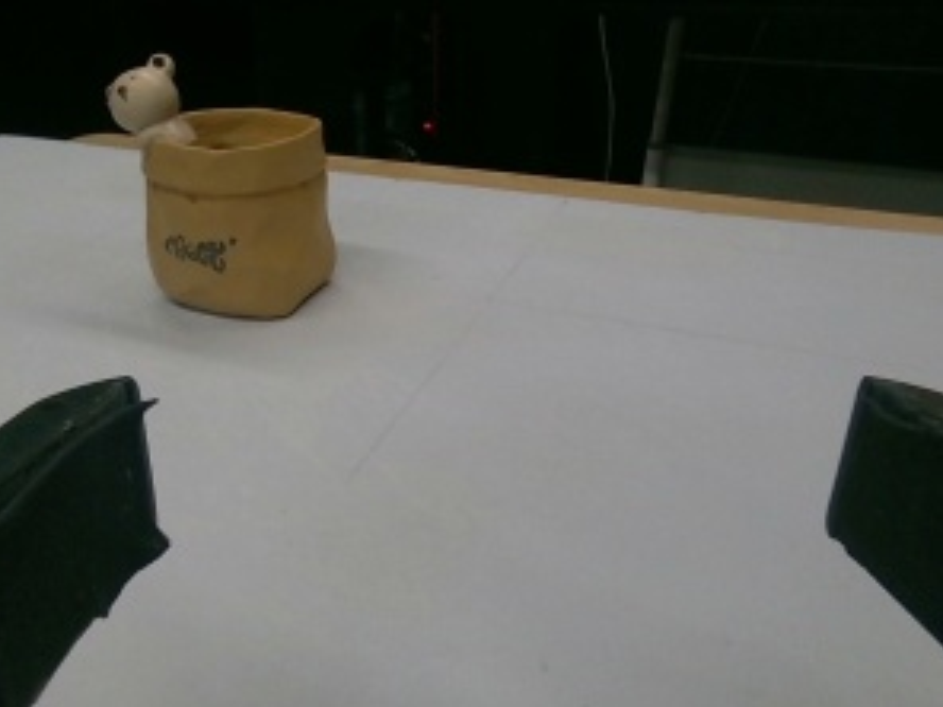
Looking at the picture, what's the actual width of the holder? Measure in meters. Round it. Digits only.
0.08

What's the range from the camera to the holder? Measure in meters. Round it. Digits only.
0.28

